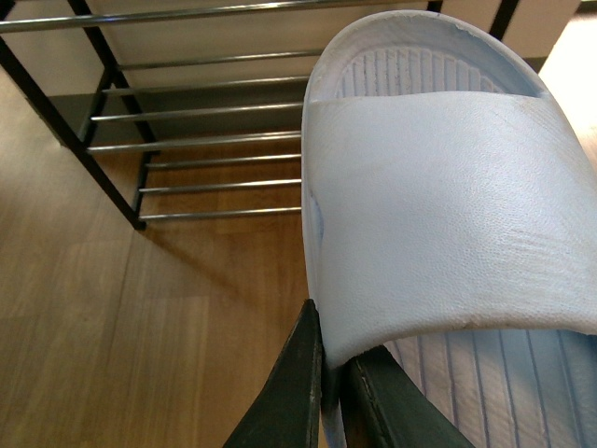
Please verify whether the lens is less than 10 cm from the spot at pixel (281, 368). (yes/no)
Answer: yes
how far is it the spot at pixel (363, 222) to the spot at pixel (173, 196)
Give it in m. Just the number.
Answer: 0.638
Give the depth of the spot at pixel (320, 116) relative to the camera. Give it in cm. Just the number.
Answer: 11.1
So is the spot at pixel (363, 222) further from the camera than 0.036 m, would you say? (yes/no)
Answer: yes
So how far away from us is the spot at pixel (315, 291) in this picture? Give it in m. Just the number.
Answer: 0.088
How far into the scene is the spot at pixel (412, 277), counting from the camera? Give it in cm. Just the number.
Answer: 7.0
